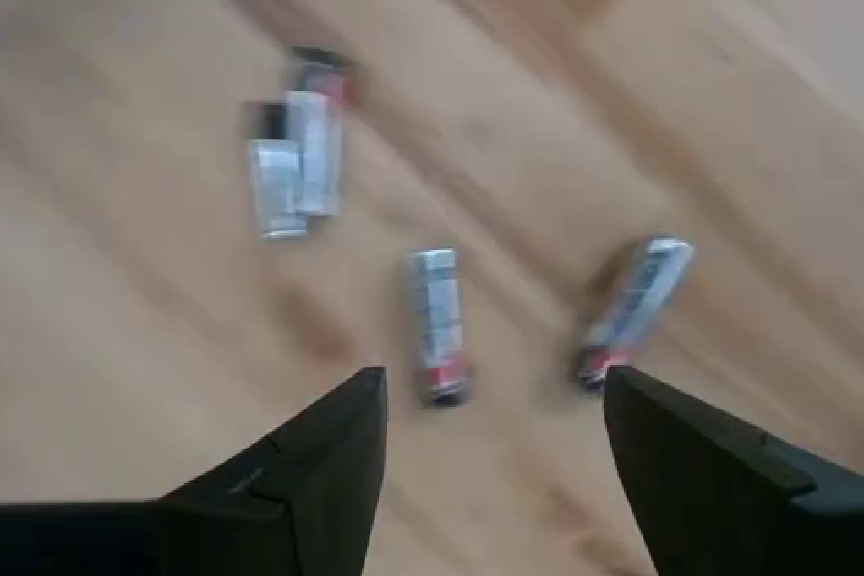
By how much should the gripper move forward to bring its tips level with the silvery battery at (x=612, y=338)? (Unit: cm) The silvery battery at (x=612, y=338) is 5.7 cm ahead.
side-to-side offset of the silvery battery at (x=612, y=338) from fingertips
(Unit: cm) Estimate: 3.9 cm to the right.
